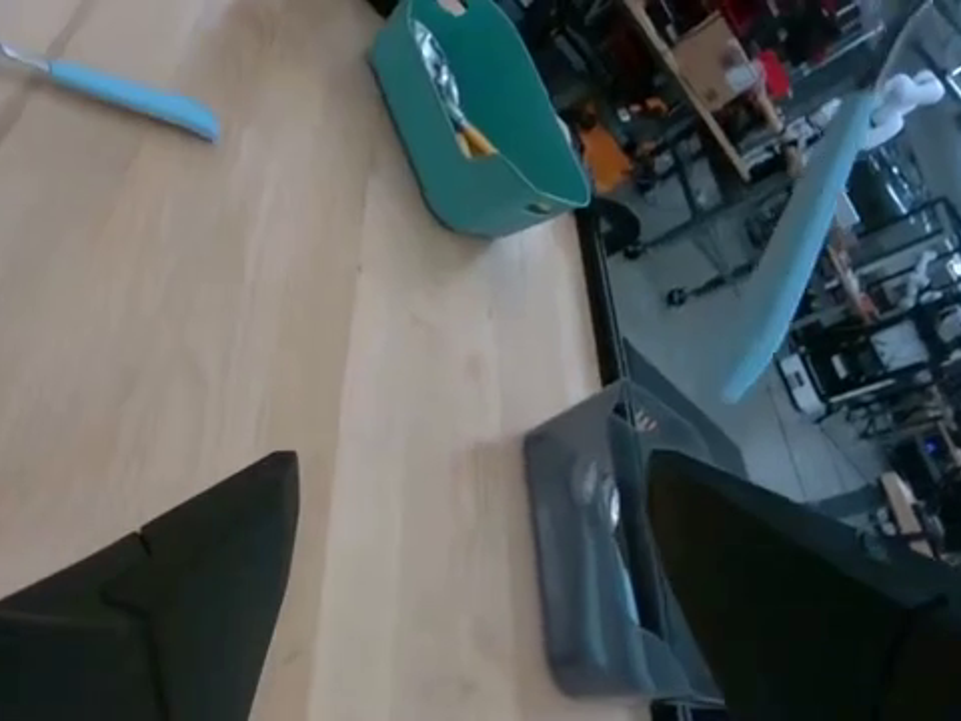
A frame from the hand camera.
(1) Q: fingertip offset to the light blue handle at column 149, row 101 in gripper frame, in mm? No need to be exact.
Solution: 138 to the left, then 64 up, then 243 forward
